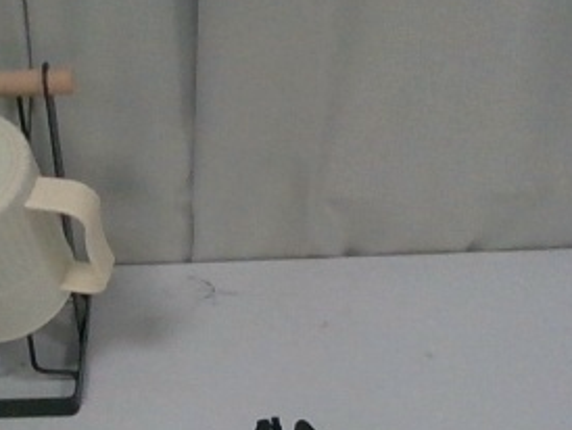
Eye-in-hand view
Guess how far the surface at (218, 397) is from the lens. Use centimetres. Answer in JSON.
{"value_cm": 47.0}
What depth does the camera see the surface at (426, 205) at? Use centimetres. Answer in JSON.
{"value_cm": 57.8}
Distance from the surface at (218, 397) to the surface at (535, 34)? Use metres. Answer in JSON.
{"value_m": 0.278}
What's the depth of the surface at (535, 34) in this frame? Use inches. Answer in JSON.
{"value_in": 19.9}
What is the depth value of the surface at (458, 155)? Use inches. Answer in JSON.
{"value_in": 21.7}
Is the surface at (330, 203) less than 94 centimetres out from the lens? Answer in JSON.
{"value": true}
